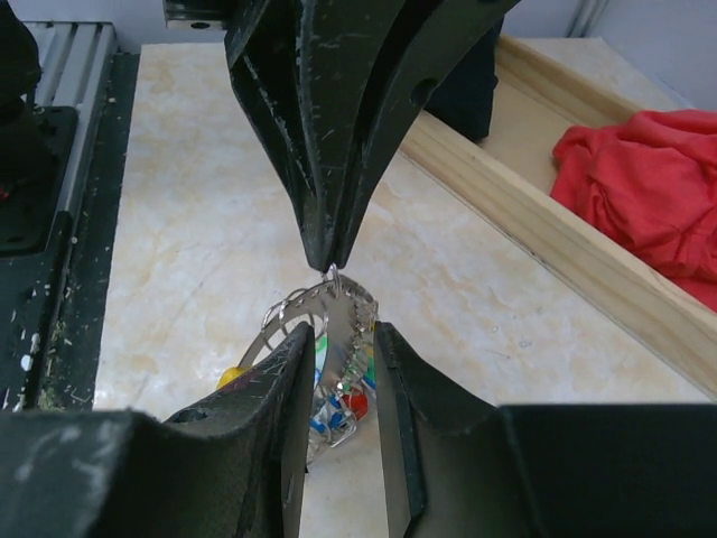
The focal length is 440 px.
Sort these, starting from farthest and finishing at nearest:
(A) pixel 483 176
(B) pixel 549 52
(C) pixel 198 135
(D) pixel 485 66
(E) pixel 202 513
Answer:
(B) pixel 549 52, (C) pixel 198 135, (D) pixel 485 66, (A) pixel 483 176, (E) pixel 202 513

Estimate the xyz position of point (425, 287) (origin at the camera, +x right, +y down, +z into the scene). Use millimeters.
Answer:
(56, 12, 366)

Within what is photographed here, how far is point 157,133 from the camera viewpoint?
1.505 ft

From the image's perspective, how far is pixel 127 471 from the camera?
3.1cm

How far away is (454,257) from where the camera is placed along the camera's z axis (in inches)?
15.33

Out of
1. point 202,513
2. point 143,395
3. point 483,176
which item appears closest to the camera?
point 202,513

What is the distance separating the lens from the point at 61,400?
297 millimetres

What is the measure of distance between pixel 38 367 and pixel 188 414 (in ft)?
1.000

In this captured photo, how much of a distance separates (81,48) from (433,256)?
518mm

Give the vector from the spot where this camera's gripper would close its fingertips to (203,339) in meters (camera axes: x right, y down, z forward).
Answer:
(-0.109, 0.028, 0.170)

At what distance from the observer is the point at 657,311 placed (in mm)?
327

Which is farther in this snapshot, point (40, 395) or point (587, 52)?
point (587, 52)

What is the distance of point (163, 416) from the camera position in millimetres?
283

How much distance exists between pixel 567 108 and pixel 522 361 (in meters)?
0.360

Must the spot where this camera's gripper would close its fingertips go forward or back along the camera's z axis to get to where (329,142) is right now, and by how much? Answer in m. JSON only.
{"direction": "back", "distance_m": 0.028}

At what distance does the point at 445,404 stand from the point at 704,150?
405 millimetres

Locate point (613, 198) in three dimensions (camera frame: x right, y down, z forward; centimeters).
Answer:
(21.2, -6.1, 36.1)

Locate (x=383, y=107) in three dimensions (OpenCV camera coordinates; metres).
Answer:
(0.007, -0.044, 0.116)

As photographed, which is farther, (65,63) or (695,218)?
(65,63)

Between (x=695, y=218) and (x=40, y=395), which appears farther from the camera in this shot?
(x=695, y=218)

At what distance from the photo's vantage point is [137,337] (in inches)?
12.40

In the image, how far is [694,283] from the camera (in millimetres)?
357

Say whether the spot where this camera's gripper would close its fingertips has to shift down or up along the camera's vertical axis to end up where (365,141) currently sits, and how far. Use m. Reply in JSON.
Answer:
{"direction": "up", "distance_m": 0.058}

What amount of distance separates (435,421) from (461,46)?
0.286ft

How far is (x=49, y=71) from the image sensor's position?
1.677 feet

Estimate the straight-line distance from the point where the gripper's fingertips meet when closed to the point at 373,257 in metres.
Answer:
0.235

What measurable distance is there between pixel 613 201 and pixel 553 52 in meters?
0.424
